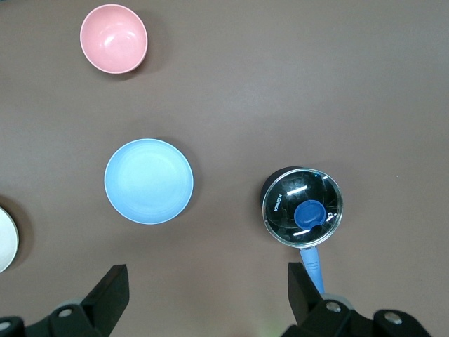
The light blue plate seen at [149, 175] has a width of 200 mm.
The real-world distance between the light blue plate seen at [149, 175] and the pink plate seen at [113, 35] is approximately 315 mm.
